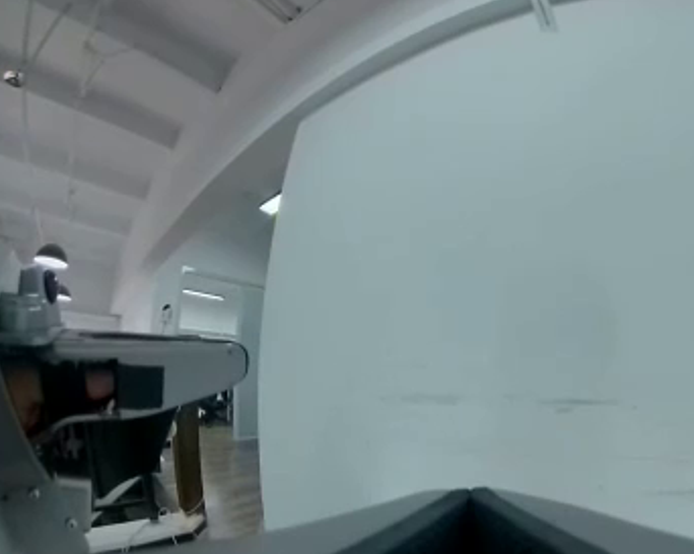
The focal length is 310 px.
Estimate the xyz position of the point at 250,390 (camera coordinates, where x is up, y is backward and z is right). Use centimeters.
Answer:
(-174.1, -493.8, -161.9)

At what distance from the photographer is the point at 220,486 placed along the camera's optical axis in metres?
2.815

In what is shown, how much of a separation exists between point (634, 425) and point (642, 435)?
22 mm

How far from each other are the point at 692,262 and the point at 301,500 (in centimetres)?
111.6

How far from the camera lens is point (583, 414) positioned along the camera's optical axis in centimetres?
35.2

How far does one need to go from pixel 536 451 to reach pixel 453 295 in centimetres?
34.6

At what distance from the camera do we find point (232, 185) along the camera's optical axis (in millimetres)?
2011

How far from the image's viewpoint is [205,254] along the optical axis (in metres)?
4.931

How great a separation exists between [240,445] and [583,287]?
5.044 m

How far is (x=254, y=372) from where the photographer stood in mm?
5052

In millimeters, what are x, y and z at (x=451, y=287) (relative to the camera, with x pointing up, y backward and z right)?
(-17, -607, 210)

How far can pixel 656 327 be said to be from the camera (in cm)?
30.5

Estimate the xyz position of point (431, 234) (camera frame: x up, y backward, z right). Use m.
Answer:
(0.100, -0.686, 0.184)

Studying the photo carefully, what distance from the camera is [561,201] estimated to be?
48.4 centimetres

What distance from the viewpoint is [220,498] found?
2.531 meters

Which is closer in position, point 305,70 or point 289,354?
point 289,354

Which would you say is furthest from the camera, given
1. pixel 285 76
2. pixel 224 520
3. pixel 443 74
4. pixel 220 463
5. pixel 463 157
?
pixel 220 463

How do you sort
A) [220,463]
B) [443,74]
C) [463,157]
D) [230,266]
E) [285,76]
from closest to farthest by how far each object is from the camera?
1. [463,157]
2. [443,74]
3. [285,76]
4. [220,463]
5. [230,266]

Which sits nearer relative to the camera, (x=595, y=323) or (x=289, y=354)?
(x=595, y=323)

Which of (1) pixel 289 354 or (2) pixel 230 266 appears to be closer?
(1) pixel 289 354

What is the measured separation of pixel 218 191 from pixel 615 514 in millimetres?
2399

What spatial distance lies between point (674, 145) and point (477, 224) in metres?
0.427

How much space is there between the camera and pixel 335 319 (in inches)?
33.29
